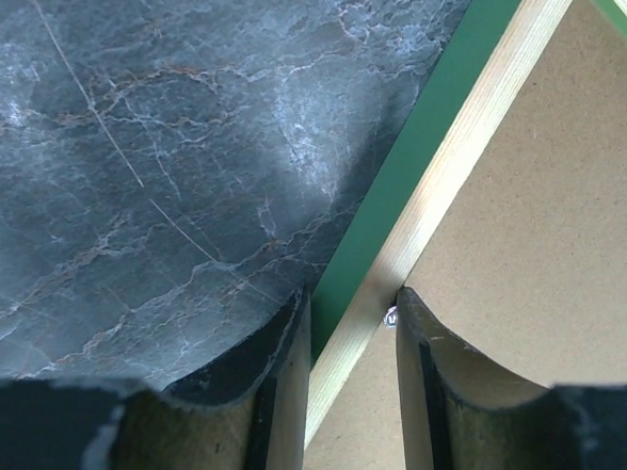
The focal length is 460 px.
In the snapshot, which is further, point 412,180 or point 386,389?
point 386,389

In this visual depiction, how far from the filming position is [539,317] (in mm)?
188

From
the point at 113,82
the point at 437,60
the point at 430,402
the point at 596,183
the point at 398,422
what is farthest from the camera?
the point at 398,422

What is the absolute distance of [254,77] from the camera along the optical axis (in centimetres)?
11.6

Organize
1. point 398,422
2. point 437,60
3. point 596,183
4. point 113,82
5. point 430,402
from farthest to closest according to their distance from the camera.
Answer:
point 398,422
point 596,183
point 437,60
point 113,82
point 430,402

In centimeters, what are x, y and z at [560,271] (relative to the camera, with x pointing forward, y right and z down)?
(17.9, 10.1, 1.5)

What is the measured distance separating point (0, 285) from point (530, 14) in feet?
0.482

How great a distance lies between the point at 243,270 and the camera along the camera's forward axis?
0.140 metres

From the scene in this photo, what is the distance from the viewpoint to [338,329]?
13.5cm

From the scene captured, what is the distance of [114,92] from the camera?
10.8 centimetres

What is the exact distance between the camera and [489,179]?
0.144 meters

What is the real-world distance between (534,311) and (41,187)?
0.579 ft

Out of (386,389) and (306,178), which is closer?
(306,178)

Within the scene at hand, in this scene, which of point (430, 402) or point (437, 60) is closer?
point (430, 402)

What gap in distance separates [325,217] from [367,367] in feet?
0.192

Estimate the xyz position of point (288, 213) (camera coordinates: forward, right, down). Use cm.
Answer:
(13.7, -0.7, -0.6)

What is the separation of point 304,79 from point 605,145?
0.114 m

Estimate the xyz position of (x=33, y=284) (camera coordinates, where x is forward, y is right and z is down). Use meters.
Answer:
(0.121, -0.069, 0.012)

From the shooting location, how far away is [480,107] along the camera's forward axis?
119 mm

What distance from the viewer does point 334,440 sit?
6.92 inches

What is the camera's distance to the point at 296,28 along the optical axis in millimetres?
115

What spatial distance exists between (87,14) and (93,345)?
0.085m

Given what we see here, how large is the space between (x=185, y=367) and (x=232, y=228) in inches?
1.94
